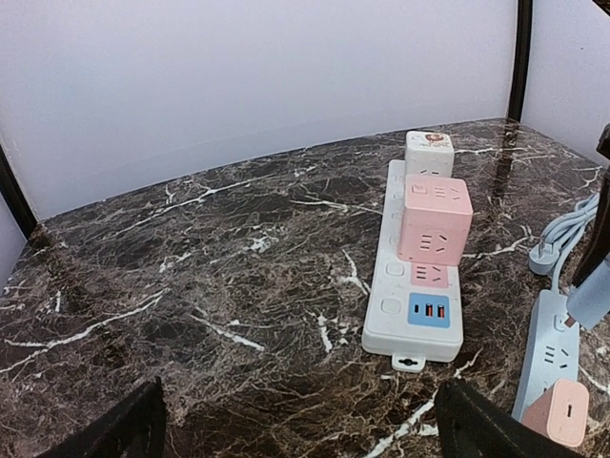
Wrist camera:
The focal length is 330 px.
From this vantage point, how far off is the point at (87, 419)? No need to be exact.
around 21 centimetres
Compute the depth of the point at (294, 271) in camera coordinates. No need to be exact.
around 34 centimetres
Is the point at (442, 151) nearer the camera than the point at (258, 336), or is it the reverse?
the point at (258, 336)
